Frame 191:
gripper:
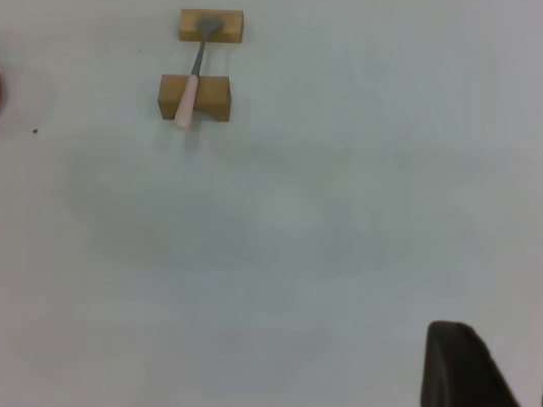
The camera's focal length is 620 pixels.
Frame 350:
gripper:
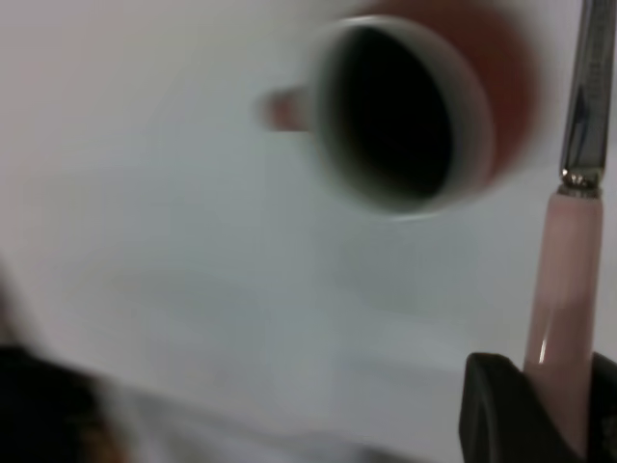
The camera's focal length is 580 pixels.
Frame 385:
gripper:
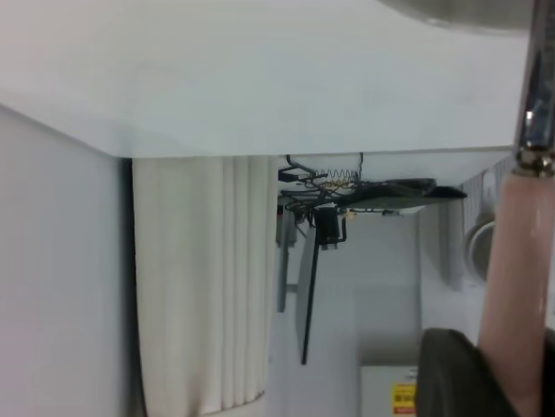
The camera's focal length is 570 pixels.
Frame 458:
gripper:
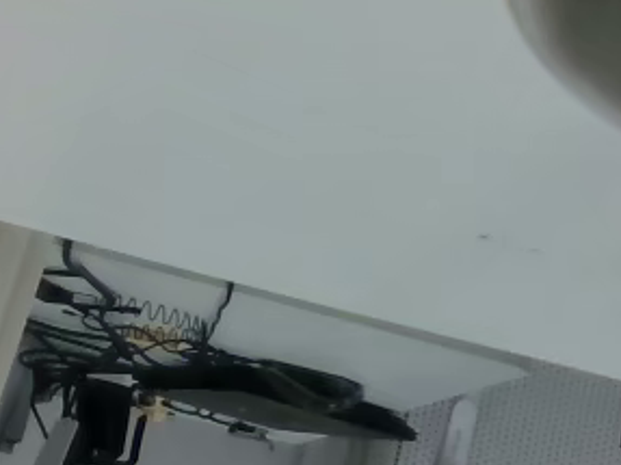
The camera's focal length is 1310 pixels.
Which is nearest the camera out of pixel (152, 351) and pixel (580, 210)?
I'd say pixel (580, 210).

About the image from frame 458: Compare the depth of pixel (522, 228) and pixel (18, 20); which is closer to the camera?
Pixel (18, 20) sits closer.

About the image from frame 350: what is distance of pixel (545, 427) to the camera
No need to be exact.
Looks like 9 centimeters.

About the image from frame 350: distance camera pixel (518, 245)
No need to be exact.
I'd say 32 centimeters.

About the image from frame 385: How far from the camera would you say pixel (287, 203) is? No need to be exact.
Looks like 108 centimeters.

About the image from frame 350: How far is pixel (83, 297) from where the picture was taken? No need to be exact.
Around 60 centimeters.

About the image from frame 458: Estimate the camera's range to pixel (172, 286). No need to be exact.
About 76 centimeters.

